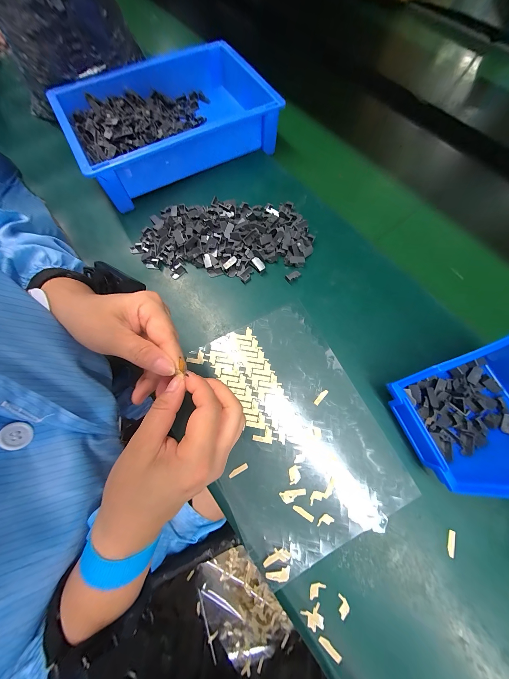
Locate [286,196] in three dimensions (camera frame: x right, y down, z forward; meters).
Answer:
(0.050, -0.224, 0.362)

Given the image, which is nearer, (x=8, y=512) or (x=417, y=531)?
(x=8, y=512)

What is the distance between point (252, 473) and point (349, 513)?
0.340 feet

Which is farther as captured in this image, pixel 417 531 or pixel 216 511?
pixel 216 511

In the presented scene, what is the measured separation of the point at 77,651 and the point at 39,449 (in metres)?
0.12

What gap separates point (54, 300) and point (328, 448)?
0.30 meters

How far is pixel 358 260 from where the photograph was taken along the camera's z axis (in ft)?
1.06

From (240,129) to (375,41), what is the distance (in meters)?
0.62

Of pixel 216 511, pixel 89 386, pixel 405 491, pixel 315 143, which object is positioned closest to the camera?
pixel 89 386

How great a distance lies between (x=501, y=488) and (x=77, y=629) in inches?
12.37

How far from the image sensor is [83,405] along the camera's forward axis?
214 millimetres

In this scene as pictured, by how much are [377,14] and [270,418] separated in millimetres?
1023

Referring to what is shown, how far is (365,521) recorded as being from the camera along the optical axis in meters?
0.23

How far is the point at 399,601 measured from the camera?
21.4cm

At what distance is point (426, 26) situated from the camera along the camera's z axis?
59.5 centimetres

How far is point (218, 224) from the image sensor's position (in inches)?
13.20

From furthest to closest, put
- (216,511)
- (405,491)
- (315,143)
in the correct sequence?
(315,143)
(216,511)
(405,491)

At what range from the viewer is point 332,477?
0.24 metres

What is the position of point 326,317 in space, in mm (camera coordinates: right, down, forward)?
(94, -28, 302)

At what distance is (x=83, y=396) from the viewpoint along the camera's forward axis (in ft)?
0.71

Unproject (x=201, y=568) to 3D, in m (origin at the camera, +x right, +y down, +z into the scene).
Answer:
(-0.120, 0.520, 0.527)

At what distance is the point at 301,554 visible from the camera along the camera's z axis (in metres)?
0.22

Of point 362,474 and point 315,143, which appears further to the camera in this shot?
point 315,143
